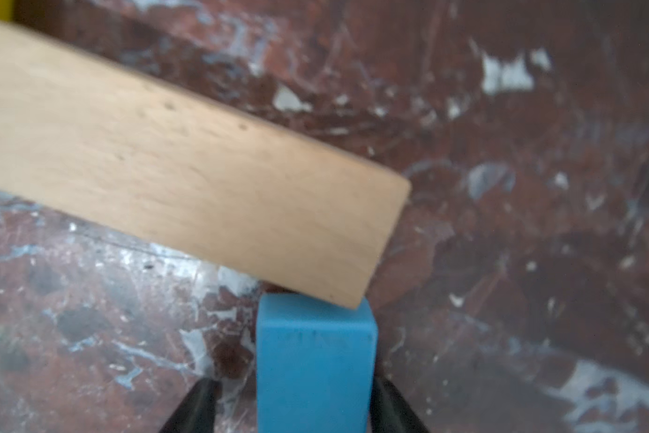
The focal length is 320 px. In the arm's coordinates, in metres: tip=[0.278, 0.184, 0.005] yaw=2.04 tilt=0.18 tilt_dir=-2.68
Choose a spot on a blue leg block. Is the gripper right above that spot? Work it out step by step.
Blue leg block: at (315, 367)
Spot straight below the gripper: (292, 390)
Gap right in the image ≈ 0.005 m
Gap up in the image ≈ 0.019 m
Image right, in the arm's axes = (cos(yaw), sin(yaw)) = (cos(2.04), sin(2.04)) = (-0.452, 0.892)
Image up, in the arm's axes = (-sin(yaw), cos(yaw)) = (-0.892, -0.452)
Move = gap right × image right + gap up × image up = 0.005 × (-0.452, 0.892) + 0.019 × (-0.892, -0.452) = (-0.019, -0.004) m
Target = tip + move = (0.278, 0.184) + (-0.019, -0.004) = (0.259, 0.180) m
Distance to move = √((-0.019)² + (-0.004)²) = 0.019 m
Lined up (within 0.02 m)? 0.019 < 0.02, so yes
